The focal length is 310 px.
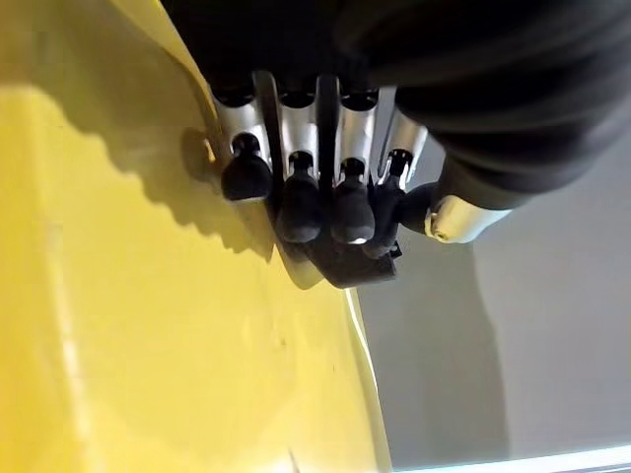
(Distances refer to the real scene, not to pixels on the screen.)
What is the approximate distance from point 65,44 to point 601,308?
0.923 meters

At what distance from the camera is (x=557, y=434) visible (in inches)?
26.86

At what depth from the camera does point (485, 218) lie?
0.317 ft

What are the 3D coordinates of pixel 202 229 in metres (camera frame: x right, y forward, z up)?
(-0.044, 0.114, 0.009)

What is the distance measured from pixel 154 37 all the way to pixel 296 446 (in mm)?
177

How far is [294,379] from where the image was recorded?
158 mm

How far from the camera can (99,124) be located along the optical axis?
8.1 cm

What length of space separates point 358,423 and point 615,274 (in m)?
0.741

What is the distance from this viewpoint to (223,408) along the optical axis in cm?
10.4

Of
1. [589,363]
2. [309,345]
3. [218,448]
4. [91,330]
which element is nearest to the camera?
[91,330]

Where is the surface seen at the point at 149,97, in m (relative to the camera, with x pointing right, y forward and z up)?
(-0.056, 0.101, 0.051)

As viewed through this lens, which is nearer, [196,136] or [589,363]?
[196,136]

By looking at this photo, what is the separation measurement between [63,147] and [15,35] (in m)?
0.024

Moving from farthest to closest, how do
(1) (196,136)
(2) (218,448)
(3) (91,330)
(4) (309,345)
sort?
1. (4) (309,345)
2. (1) (196,136)
3. (2) (218,448)
4. (3) (91,330)

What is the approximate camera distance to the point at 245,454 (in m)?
0.109

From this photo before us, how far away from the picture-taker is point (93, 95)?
8.0 centimetres

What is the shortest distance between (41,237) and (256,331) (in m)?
0.084

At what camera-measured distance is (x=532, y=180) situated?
0.069m

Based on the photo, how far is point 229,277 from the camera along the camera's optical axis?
0.124 m

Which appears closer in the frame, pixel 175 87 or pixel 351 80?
pixel 351 80

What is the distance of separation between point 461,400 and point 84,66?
0.826 m

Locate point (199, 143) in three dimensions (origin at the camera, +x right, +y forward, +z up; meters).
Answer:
(-0.049, 0.123, 0.044)

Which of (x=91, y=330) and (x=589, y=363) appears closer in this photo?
(x=91, y=330)
